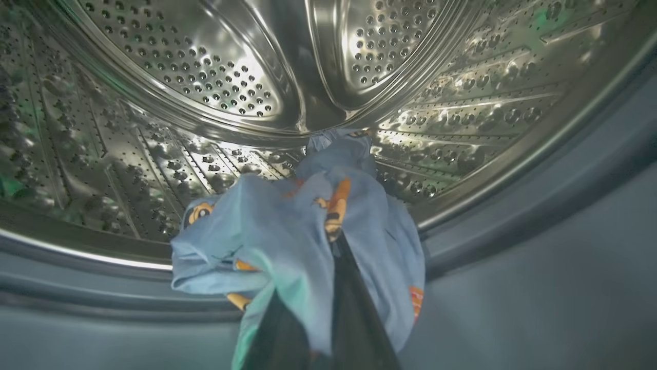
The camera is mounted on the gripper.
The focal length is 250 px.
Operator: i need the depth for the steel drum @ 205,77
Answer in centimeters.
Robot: 34.8 cm
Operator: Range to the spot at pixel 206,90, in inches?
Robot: 14.0 in
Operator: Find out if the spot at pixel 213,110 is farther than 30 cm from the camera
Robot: yes
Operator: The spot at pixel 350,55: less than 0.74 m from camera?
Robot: yes
